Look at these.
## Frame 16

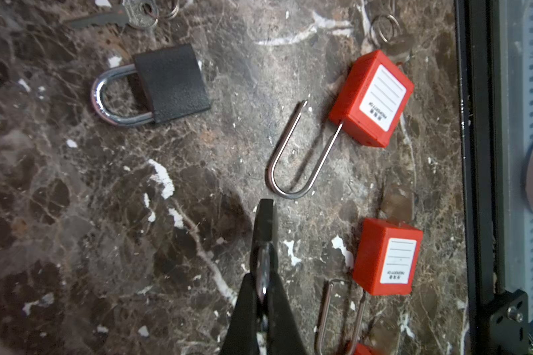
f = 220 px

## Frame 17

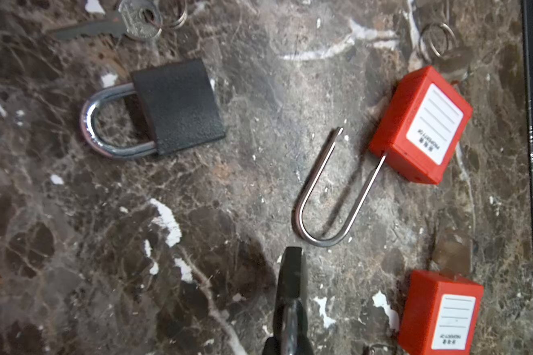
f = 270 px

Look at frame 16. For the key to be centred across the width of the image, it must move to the right.
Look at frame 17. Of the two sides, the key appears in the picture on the left.
